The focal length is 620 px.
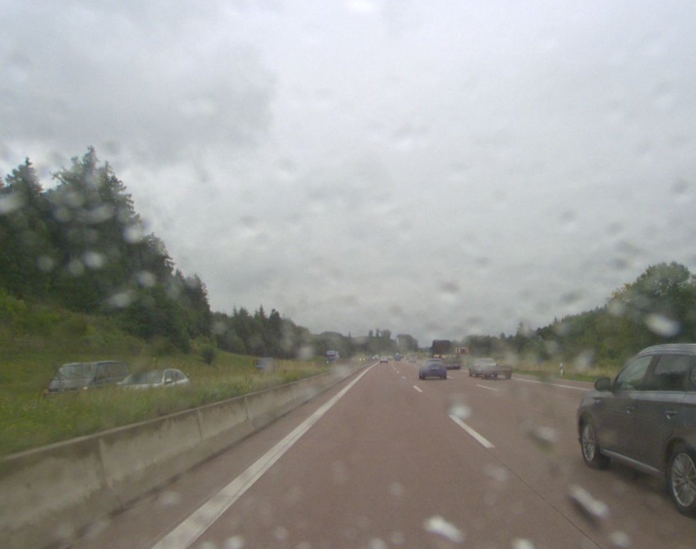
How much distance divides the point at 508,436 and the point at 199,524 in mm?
7529

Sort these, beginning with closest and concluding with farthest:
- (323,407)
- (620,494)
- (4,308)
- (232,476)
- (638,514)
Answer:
(638,514) < (620,494) < (232,476) < (323,407) < (4,308)

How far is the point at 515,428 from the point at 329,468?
5830 millimetres

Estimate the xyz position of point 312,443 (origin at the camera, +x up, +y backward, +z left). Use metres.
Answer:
(-3.09, -11.32, 0.65)

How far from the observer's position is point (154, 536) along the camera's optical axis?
5.37 meters

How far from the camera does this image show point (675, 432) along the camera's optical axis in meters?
5.87

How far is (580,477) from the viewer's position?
748 cm

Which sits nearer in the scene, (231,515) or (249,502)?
(231,515)

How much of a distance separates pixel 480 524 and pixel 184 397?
18.6 feet

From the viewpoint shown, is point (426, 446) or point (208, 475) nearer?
point (208, 475)

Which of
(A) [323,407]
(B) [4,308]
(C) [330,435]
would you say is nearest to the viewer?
(C) [330,435]

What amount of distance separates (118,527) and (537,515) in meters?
3.95

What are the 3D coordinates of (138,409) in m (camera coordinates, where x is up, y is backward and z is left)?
(-1.72, -8.02, 2.69)

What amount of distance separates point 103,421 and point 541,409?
44.1ft

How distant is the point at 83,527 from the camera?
550cm

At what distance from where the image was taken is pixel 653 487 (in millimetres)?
6419

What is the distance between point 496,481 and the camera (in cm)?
744

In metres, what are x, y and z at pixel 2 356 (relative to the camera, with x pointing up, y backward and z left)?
(-6.89, -52.79, 28.65)

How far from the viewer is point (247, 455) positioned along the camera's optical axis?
999 centimetres

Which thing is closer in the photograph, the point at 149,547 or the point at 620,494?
the point at 149,547

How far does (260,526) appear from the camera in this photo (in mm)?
5598

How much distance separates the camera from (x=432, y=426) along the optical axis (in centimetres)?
1342

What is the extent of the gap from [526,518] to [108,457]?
4334 millimetres
